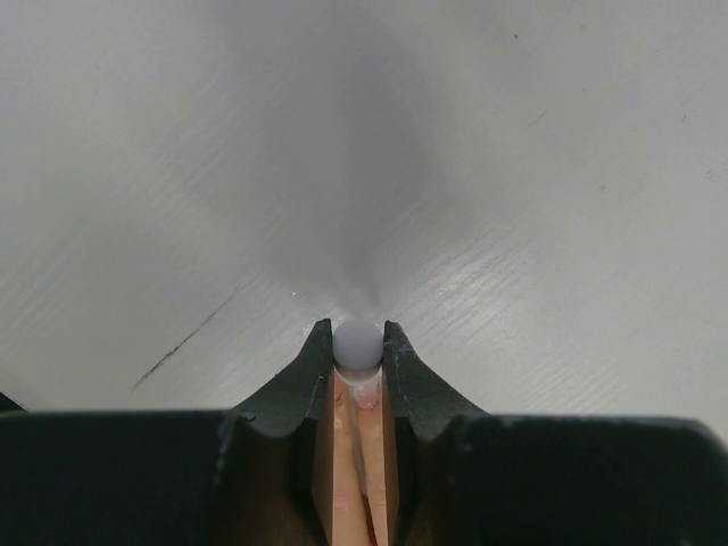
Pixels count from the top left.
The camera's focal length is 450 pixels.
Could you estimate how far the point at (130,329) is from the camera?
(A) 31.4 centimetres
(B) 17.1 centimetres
B
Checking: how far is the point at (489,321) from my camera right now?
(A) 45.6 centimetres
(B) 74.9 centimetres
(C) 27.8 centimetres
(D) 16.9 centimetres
D
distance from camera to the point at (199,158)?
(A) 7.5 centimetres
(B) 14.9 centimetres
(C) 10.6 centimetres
B
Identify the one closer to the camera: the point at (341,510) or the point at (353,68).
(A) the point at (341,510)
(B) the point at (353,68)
B
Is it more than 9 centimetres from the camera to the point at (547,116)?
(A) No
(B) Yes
B
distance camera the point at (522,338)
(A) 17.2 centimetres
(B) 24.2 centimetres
A
